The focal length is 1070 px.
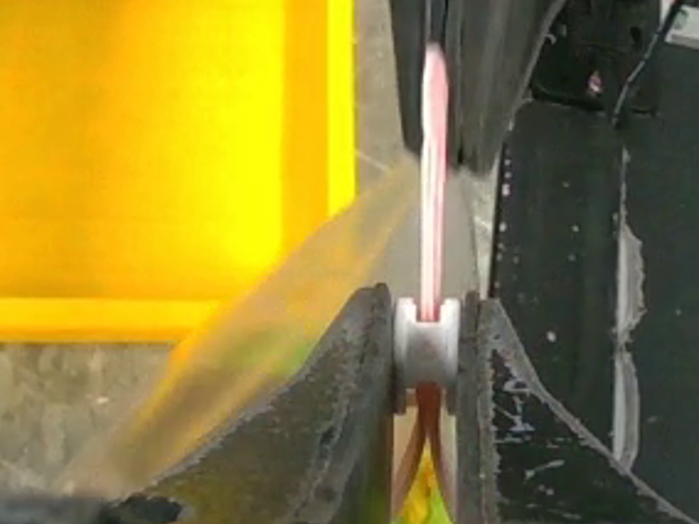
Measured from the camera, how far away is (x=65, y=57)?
1.754ft

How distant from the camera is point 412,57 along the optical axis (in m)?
0.149

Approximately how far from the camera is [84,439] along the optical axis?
469 millimetres

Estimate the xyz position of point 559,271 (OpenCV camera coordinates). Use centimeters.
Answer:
(10.3, 0.5, 51.1)

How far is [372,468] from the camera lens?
87 mm

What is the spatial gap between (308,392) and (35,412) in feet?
1.274

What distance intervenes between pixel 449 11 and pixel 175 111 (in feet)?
1.305

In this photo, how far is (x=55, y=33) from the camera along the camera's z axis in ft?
1.772

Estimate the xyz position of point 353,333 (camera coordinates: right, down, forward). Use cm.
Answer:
(0.1, 0.8, 12.7)

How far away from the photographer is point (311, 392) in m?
0.107

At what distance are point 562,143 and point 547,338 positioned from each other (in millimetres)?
105

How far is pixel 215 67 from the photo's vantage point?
540mm

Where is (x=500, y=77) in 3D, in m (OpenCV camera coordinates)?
(0.022, -0.027, 0.151)

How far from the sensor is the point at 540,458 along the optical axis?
3.45 inches

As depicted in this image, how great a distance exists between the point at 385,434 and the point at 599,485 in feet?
0.070

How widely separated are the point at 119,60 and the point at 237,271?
127 mm

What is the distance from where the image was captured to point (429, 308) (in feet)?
0.456
